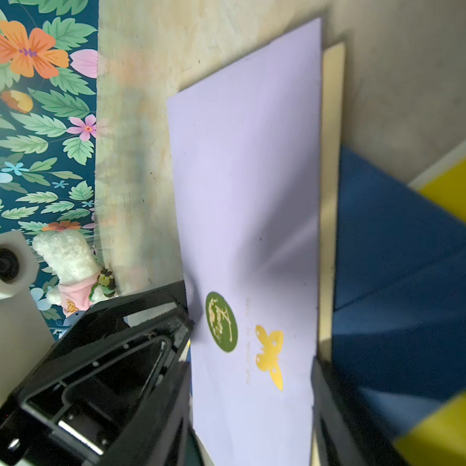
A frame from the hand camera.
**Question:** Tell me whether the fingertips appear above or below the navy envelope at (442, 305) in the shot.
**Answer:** The fingertips appear below the navy envelope at (442, 305) in the shot.

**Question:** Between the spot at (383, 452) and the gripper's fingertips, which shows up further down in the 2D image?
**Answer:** In the 2D image, the spot at (383, 452) appears further down.

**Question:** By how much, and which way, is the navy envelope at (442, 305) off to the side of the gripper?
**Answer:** It's 47 mm to the right.

